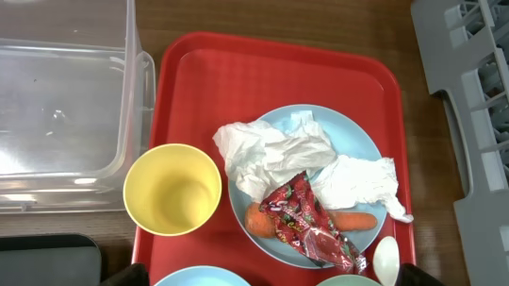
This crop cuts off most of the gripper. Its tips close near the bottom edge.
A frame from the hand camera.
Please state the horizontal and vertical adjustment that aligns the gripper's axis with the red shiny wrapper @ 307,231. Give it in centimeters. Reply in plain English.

To line the gripper up with the red shiny wrapper @ 307,231 in its own frame, it should move 3 centimeters to the right and 12 centimeters down.

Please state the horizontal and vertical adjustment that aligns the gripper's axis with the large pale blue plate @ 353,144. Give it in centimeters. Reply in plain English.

To center the large pale blue plate @ 353,144 on the tool axis, the gripper moves 9 centimeters to the right and 6 centimeters down.

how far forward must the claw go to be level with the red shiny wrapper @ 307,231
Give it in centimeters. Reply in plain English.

The approach-axis offset between the TCP and the red shiny wrapper @ 307,231 is 18 centimeters.

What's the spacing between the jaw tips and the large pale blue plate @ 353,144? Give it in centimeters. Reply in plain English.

Distance from the claw tips to the large pale blue plate @ 353,144 is estimated at 30 centimeters.

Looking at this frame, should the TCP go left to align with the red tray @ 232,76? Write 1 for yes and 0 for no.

1

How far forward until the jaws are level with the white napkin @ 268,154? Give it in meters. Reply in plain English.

The forward distance from the fingertips along the tool axis to the white napkin @ 268,154 is 0.21 meters.

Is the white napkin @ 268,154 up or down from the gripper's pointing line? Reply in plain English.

To aim directly at the white napkin @ 268,154, the end effector must shift, in its own frame, down.

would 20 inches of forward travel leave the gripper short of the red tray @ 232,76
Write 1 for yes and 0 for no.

0

